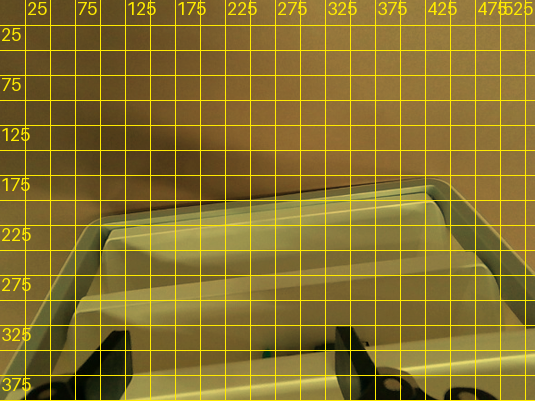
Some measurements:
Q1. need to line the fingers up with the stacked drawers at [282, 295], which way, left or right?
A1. Right

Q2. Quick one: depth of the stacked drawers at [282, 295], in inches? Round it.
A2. 8 in

